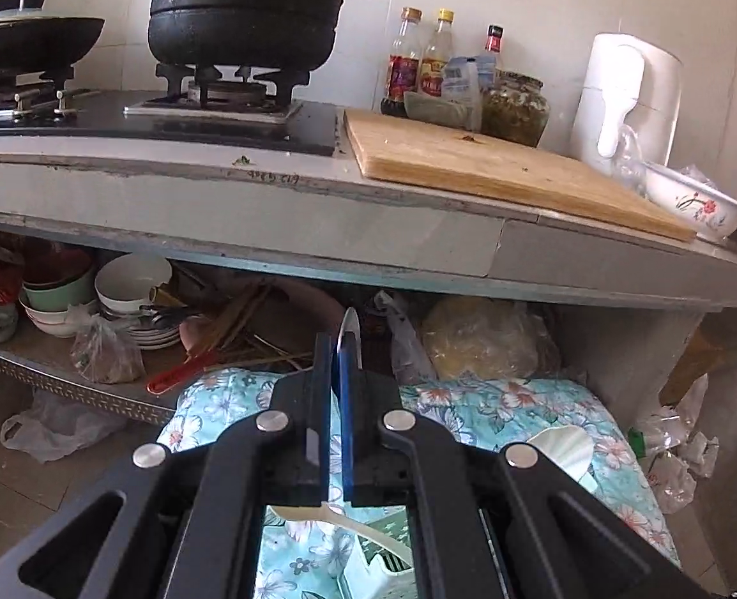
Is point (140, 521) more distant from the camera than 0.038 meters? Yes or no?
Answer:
yes
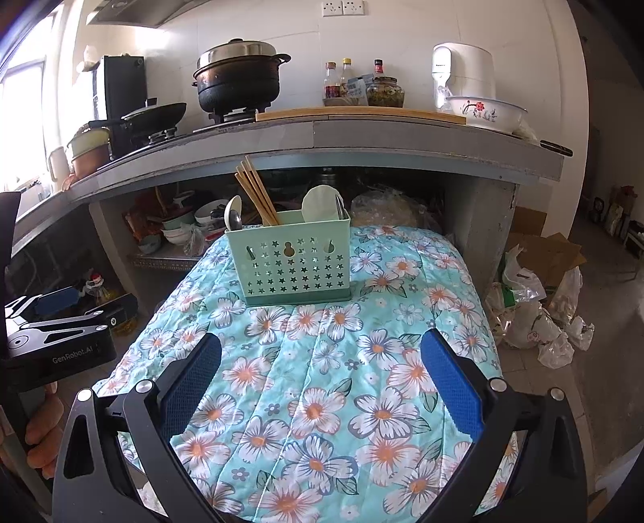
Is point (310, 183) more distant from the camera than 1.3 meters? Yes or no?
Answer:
no
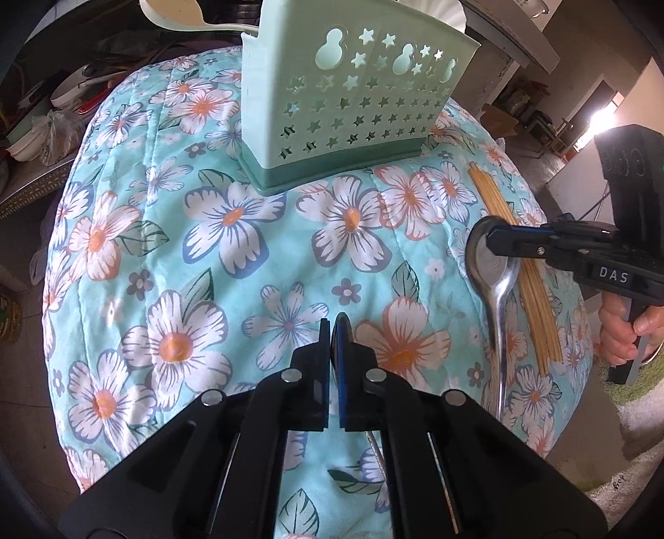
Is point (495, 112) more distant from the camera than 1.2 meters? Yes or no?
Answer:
no
